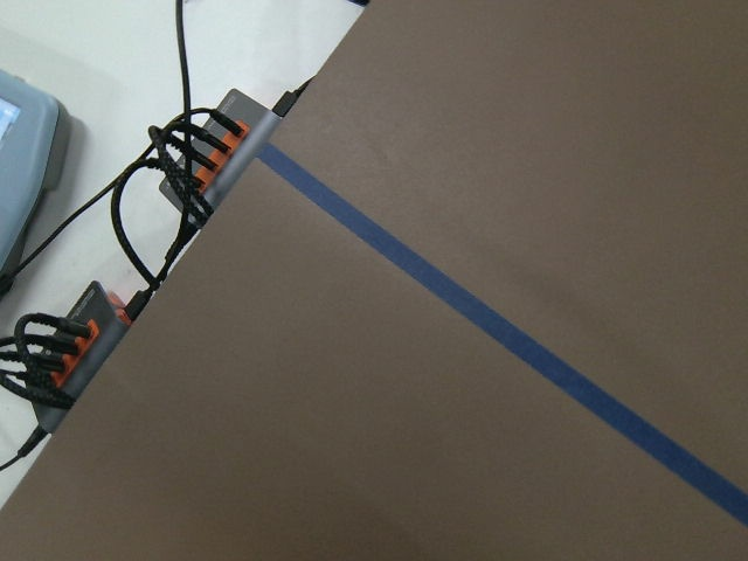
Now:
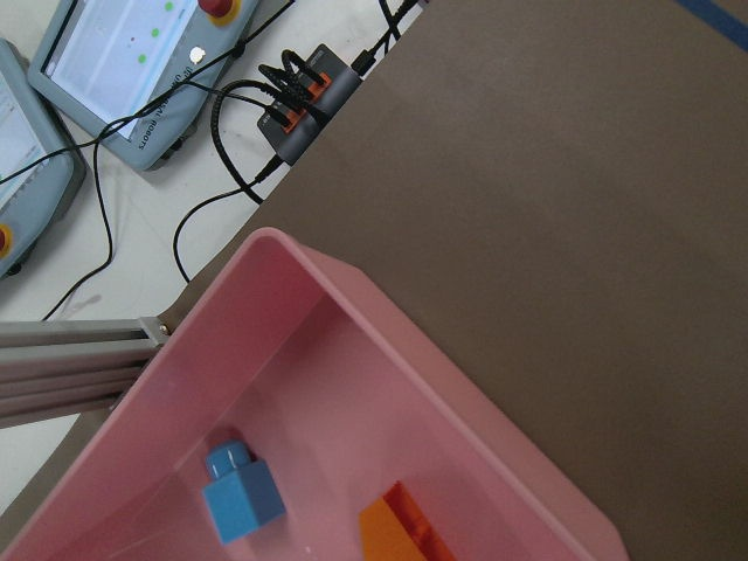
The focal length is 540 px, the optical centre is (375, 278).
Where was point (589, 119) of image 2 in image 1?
[354, 433]
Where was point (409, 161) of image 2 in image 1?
[151, 485]
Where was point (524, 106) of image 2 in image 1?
[279, 415]
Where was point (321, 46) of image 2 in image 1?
[93, 284]
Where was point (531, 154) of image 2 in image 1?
[292, 478]
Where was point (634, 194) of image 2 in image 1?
[414, 535]
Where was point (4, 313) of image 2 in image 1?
out of view
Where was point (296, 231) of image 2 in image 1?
out of view
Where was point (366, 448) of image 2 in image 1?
out of view
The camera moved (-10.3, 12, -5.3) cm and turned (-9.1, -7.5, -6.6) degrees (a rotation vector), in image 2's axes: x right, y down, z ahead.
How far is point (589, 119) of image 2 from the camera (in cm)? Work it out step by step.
In image 1: (354, 433)
Lens distortion: small
With the camera's turn undone = (354, 433) rotated by (9.1, 7.5, 6.6) degrees = (412, 344)
Disparity in y = 344 − 119 = 225 px
Pixels from centre = 344 − 278 = 66 px
Depth = (focal length × move down − pixels from centre × move ahead) / disparity = (540 × 12 − 66 × (-5.3)) / 225 = (6480 − (-349.8)) / 225 = 6829.8 / 225 = 30.4 cm
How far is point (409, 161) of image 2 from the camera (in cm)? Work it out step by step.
In image 1: (151, 485)
Lens distortion: small
With the camera's turn undone = (151, 485) rotated by (9.1, 7.5, 6.6) degrees = (222, 364)
Disparity in y = 364 − 161 = 203 px
Pixels from centre = 364 − 278 = 86 px
Depth = (focal length × move down − pixels from centre × move ahead) / disparity = (540 × 12 − 86 × (-5.3)) / 203 = (6480 − (-455.8)) / 203 = 6935.8 / 203 = 34.2 cm
